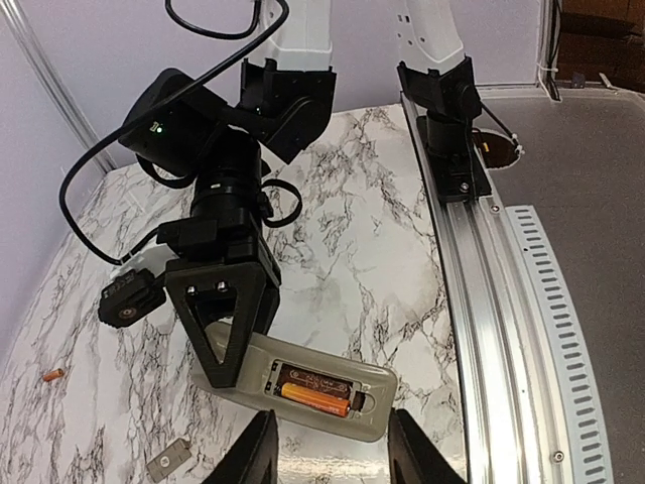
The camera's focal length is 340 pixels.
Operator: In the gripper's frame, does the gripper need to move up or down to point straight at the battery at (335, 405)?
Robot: Down.
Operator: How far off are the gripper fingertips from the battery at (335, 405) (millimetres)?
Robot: 100 mm.
